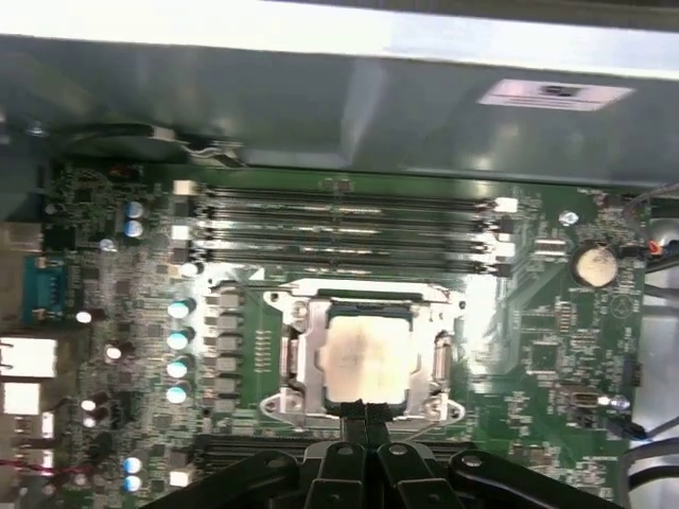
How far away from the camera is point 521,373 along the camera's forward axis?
21.8cm

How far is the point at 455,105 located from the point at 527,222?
12.5cm

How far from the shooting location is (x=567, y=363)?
218mm

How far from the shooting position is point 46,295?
0.198 m

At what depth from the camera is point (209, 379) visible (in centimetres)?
21.1

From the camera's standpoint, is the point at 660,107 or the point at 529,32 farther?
the point at 660,107

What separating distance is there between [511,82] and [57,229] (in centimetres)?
19.9

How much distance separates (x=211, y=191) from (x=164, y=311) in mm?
64

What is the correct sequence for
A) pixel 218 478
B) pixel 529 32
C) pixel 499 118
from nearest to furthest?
1. pixel 529 32
2. pixel 218 478
3. pixel 499 118

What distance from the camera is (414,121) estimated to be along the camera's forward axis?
0.416 ft

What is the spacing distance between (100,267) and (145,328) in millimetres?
37

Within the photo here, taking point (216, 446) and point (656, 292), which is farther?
point (656, 292)

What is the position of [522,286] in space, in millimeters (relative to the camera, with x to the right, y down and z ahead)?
(94, 14, 215)

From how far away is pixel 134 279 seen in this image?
0.208 m

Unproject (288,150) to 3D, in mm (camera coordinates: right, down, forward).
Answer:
(-23, -48, 185)

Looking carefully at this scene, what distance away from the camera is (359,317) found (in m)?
0.205

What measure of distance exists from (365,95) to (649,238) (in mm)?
173

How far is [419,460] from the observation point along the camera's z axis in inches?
4.20

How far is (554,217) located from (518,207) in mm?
20

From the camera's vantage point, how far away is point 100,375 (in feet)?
0.686

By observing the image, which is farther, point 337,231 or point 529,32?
point 337,231

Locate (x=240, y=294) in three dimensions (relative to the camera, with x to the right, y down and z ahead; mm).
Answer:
(-49, 17, 208)

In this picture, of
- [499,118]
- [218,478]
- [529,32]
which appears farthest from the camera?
[499,118]
